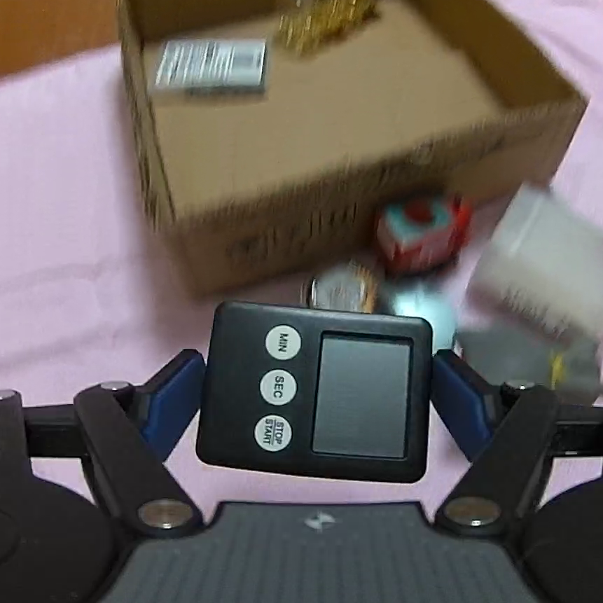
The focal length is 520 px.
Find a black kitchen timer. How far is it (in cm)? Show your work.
Pixel: (315, 391)
Endpoints: (203, 382), (429, 404)
Apparent size = √((429 − 203)² + (404 − 382)²) = 227 px
Actual size ≈ 6.1 cm
Distance = focal length × actual size / apparent size = 520 × 6.1 / 227 = 14.0 cm
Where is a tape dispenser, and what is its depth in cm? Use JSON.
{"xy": [343, 288], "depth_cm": 26.1}
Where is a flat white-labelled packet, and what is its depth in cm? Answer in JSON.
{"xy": [211, 67], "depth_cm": 36.4}
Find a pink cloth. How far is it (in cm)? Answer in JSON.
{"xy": [31, 200], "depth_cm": 32.8}
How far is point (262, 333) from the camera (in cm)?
14.3
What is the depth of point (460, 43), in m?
0.388
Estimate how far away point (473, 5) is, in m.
0.351
